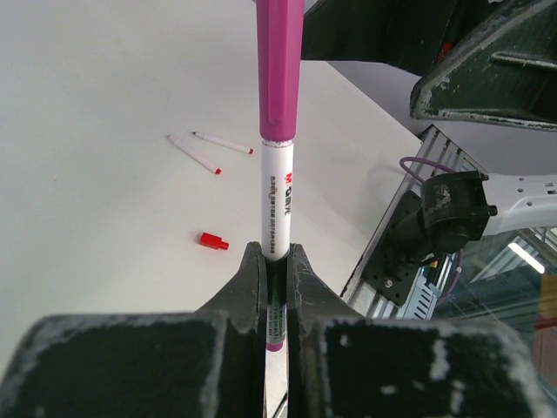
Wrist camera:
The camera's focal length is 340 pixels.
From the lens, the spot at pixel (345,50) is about 203mm away.
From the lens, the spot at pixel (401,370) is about 31mm away.
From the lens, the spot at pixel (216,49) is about 563mm away.
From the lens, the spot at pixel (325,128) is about 577mm away.
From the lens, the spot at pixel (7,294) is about 309mm away.
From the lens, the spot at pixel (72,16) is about 481mm away.
